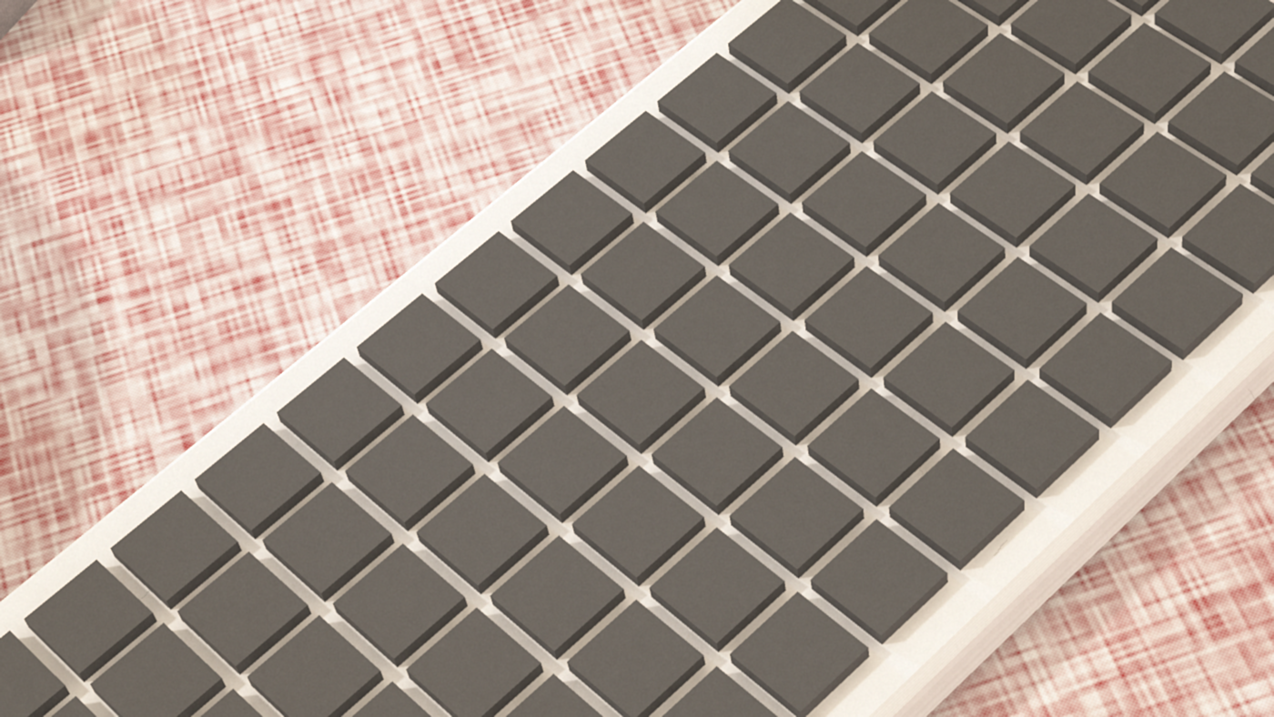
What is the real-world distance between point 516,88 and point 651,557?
127mm

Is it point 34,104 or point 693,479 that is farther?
point 34,104

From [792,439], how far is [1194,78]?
4.18 inches

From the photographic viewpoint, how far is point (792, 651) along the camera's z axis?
18.20 inches

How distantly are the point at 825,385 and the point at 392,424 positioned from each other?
0.077 m

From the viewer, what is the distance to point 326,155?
0.561 m

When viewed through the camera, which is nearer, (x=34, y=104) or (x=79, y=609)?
(x=79, y=609)

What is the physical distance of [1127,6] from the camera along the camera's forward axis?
0.539 meters

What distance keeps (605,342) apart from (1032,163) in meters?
0.085

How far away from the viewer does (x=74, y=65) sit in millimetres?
584

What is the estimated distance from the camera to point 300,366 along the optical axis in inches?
20.20

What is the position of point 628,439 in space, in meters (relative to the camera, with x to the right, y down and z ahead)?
(-0.002, 0.014, 0.493)

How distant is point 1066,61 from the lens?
1.742ft

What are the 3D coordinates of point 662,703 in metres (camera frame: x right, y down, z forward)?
(0.004, 0.056, 0.463)

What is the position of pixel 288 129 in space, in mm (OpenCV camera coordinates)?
(-70, -46, 566)

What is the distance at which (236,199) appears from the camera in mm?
557

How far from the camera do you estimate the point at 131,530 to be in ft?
1.628

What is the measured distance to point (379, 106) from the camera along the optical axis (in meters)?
0.567

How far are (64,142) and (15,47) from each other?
0.030 metres

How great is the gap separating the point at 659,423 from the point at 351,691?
0.234ft

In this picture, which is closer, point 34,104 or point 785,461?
point 785,461
